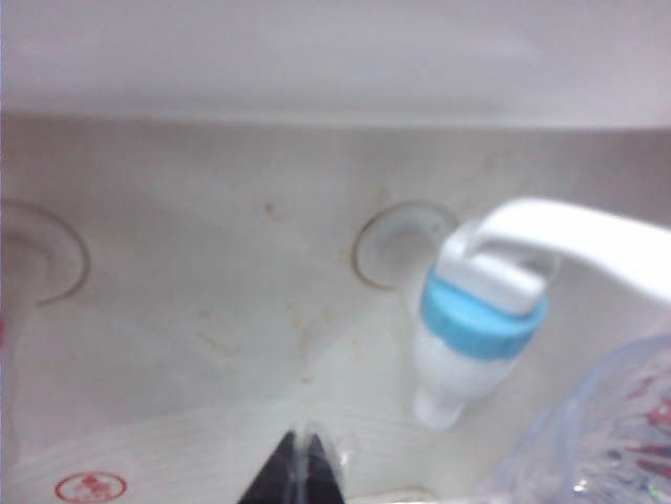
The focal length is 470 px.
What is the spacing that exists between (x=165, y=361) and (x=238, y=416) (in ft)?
0.134

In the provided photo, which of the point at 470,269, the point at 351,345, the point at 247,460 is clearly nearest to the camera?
the point at 470,269

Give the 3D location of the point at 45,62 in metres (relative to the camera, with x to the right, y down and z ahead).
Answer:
(-0.058, -0.037, 0.093)

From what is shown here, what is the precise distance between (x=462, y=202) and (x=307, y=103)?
0.172 ft

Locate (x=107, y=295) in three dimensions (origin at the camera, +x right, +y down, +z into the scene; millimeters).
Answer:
(-64, 11, 129)

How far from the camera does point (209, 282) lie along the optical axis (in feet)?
0.439

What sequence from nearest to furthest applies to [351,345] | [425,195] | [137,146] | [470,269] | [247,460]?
[470,269] < [137,146] < [425,195] < [351,345] < [247,460]

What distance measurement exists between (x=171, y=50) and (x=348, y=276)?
0.076 metres

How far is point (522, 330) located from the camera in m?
0.091

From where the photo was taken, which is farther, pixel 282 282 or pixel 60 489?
pixel 60 489

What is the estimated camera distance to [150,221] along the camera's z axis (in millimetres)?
118

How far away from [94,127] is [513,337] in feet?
0.318

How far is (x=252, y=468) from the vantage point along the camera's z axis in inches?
7.89

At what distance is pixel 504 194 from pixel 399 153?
3.7 cm

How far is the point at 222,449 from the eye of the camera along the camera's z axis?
0.613ft

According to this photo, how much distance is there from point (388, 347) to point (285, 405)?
0.148ft

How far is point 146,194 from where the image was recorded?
11.4 centimetres

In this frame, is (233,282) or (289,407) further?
(289,407)

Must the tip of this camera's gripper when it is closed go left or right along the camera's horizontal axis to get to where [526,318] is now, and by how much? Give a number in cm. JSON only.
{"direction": "right", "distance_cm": 4.4}

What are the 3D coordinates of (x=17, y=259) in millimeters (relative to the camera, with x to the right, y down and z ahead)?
(-79, 2, 116)

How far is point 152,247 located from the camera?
4.83 inches

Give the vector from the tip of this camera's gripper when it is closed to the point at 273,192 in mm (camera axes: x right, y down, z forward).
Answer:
(-9, -53, 26)

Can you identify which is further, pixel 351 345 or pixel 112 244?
pixel 351 345

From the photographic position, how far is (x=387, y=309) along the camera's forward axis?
0.157 meters

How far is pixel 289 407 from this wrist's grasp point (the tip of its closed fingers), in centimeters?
8.8

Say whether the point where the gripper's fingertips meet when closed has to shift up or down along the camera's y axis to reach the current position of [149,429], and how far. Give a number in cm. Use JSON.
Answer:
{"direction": "down", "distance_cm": 2.4}

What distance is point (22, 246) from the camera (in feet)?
0.374
